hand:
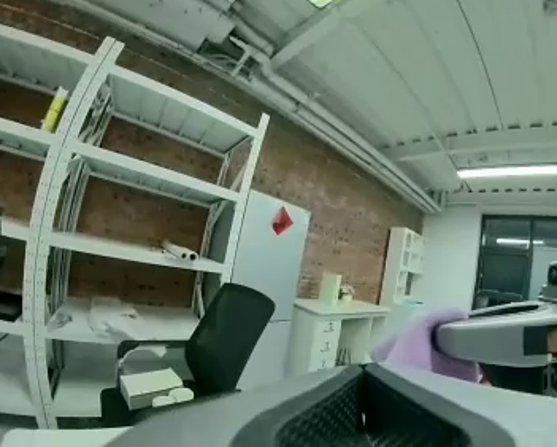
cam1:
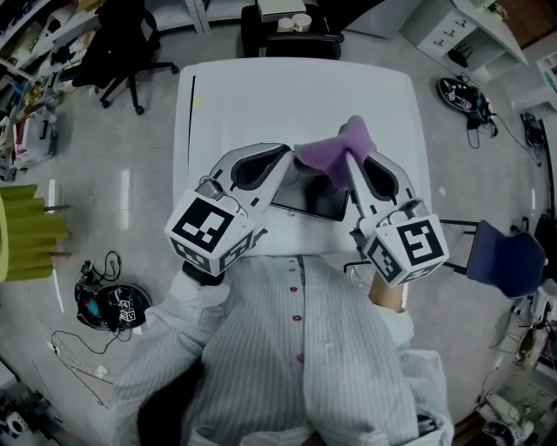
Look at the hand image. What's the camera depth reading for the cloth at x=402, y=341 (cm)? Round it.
14 cm.

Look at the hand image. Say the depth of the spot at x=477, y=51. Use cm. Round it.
121 cm.

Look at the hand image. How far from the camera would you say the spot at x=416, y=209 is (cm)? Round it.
407 cm.

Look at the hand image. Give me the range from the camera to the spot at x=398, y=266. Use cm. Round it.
323 cm.

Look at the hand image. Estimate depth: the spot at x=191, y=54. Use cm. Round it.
181 cm.

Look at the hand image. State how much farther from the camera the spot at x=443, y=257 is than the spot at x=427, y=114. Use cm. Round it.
153 cm.

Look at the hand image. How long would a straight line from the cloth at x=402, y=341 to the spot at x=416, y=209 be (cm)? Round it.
468 cm.

